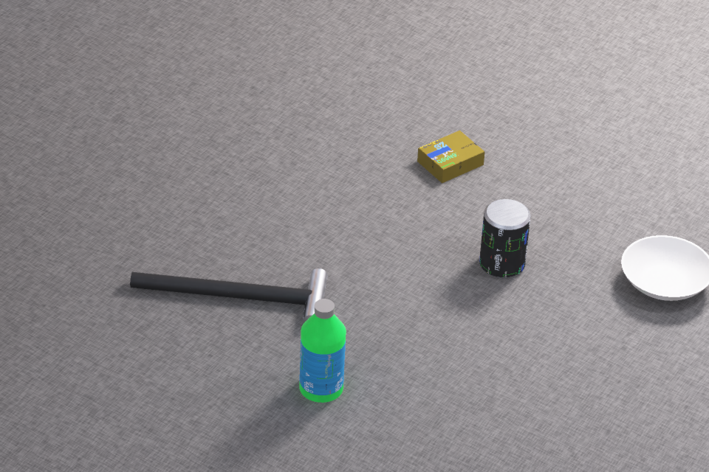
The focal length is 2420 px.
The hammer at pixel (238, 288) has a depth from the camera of 3.8 metres.
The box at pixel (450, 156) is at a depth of 4.0 metres.
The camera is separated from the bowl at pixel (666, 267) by 3.9 metres.
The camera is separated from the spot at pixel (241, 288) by 3.8 metres.
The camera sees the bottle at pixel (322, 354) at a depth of 3.6 metres.
